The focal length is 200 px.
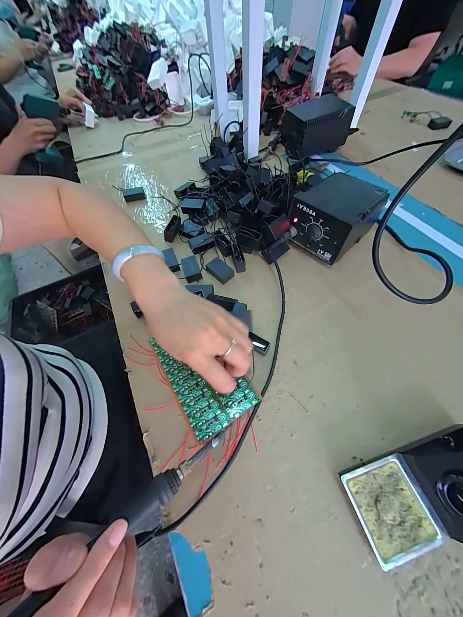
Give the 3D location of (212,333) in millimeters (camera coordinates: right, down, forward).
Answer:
(-18, 24, 195)

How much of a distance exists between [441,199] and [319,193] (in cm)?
39.1

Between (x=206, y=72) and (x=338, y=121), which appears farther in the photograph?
(x=206, y=72)

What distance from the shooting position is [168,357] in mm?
295

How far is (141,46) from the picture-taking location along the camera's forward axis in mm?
770

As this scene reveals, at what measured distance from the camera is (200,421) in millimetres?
254

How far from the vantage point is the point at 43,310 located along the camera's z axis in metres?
0.785

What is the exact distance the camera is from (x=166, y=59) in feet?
2.429

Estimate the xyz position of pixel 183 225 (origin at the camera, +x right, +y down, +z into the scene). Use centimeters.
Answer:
(-10.2, -17.6, 43.2)

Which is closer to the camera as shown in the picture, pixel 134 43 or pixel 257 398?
pixel 257 398

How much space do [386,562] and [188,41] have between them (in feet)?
4.785

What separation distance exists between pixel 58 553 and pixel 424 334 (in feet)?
1.463

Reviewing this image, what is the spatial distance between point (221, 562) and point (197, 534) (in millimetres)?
31

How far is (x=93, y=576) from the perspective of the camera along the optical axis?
131 millimetres

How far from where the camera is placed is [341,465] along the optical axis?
0.236 m

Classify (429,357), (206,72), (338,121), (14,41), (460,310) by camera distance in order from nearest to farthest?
(429,357)
(460,310)
(338,121)
(206,72)
(14,41)

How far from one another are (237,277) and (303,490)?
1.020 feet

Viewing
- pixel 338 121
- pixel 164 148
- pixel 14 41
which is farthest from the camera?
pixel 14 41

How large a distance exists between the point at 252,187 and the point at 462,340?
422 mm

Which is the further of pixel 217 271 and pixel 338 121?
pixel 338 121

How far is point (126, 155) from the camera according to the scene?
632mm

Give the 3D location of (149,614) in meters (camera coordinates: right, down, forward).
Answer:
(-0.264, 0.981, 0.657)

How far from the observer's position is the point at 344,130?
54.4 centimetres
